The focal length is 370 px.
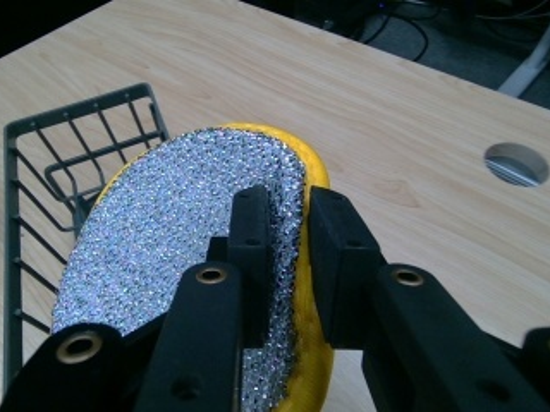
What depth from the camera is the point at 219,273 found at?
0.074m

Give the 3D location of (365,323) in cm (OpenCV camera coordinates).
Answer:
(1.9, 2.5, 8.1)

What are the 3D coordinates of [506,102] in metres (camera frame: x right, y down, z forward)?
(0.221, -0.100, 0.367)

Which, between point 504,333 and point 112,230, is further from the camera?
point 504,333

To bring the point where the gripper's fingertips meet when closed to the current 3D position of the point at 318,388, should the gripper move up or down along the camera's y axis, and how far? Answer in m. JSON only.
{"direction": "down", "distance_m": 0.033}

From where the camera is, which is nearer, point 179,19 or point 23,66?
point 23,66

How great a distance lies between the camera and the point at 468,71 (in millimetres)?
1459

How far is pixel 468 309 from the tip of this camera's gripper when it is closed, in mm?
191

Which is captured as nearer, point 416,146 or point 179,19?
point 416,146

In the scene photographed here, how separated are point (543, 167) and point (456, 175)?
0.249 feet

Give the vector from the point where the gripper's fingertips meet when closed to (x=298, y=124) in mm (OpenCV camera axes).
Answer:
(18, -86, 244)

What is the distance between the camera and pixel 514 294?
9.97 inches

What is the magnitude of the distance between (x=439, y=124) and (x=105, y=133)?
31.7cm

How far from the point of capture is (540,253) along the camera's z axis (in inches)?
10.67

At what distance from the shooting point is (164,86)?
398mm

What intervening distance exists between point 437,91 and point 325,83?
11.1cm

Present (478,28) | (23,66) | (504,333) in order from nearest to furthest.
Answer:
(504,333), (23,66), (478,28)

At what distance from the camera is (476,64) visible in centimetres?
148.0

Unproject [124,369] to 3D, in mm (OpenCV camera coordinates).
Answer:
(-25, 27, 61)

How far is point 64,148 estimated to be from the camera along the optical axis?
1.137 ft

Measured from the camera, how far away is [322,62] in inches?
16.31

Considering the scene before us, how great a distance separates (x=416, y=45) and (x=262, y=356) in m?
1.759

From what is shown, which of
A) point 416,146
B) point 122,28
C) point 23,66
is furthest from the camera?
point 122,28

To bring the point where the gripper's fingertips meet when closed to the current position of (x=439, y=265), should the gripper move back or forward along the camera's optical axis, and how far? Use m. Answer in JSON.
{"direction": "forward", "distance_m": 0.154}

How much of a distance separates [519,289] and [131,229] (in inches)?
9.91

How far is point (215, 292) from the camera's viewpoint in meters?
0.067

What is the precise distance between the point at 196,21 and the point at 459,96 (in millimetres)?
328
